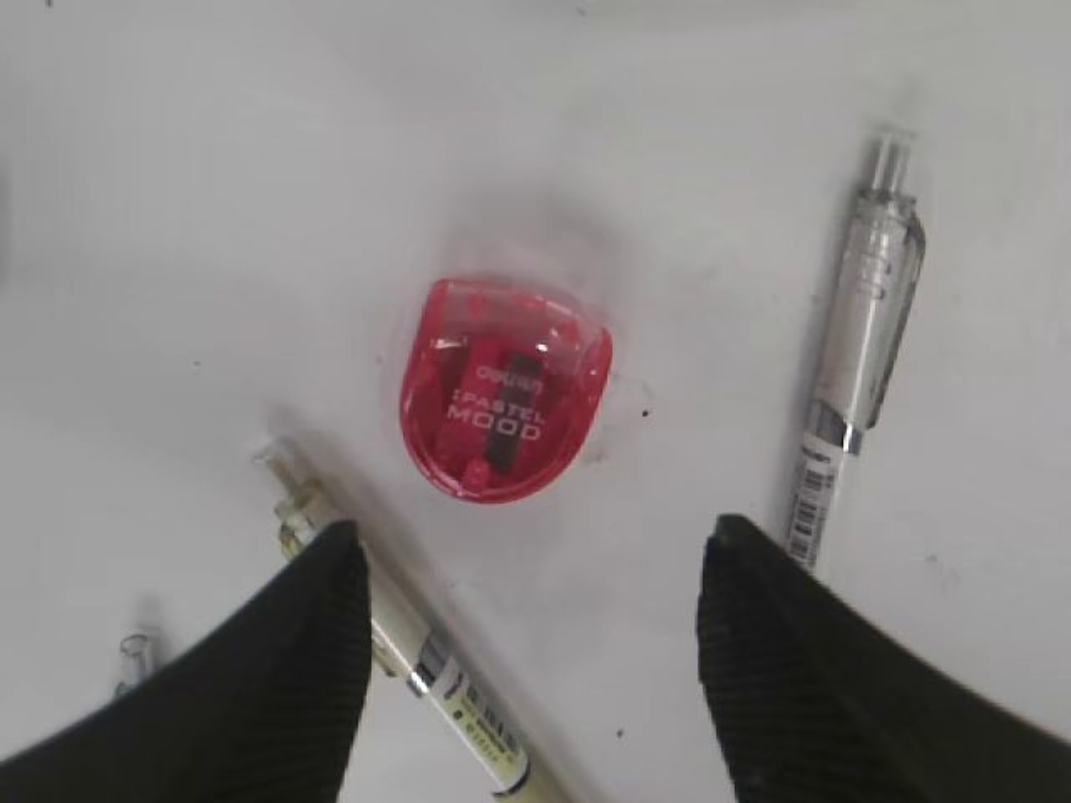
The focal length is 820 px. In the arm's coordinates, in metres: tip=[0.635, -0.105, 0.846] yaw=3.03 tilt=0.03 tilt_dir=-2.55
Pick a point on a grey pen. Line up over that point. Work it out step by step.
Grey pen: pixel (887, 241)
Going straight down, the gripper lands at: (523, 433)
Error right in the image ≈ 0.068 m
Error up in the image ≈ 0.032 m
Image right, in the arm's axes = (cos(yaw), sin(yaw)) = (cos(3.03), sin(3.03)) = (-0.994, 0.111)
Image up, in the arm's axes = (-sin(yaw), cos(yaw)) = (-0.111, -0.994)
Move = error right · image right + error up · image up = 0.068 · (-0.994, 0.111) + 0.032 · (-0.111, -0.994) = (-0.071, -0.024) m
Goal = tip + move = (0.635, -0.105) + (-0.071, -0.024) = (0.564, -0.129) m
Length of the move = √((-0.071)² + (-0.024)²) = 0.075 m
Already lined up (within 0.02 m)? 0.075 ≥ 0.02, so no
